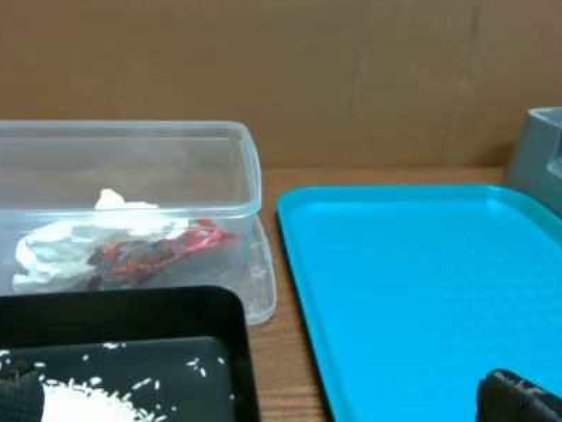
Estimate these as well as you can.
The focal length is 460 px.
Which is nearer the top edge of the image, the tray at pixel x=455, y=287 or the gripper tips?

the tray at pixel x=455, y=287

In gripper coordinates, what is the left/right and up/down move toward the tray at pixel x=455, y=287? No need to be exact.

right 7 in, down 6 in

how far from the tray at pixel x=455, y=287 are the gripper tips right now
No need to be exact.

14 in

